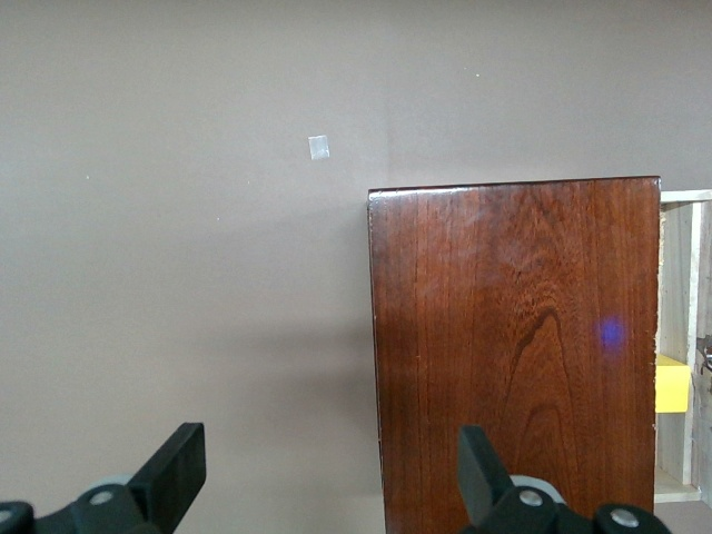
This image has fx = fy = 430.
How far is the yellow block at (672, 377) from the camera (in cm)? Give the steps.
Physical span ≈ 5.3 cm
Edge pixels: (671, 411), (673, 359)
Span in the image = √((673 − 671)² + (411 − 359)²) = 52 px
Distance from the camera = focal length × physical span / span in the image = 430 × 5.3 / 52 = 43.8 cm
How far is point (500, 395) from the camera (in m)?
0.394
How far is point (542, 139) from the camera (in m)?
0.574
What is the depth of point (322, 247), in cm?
58.9
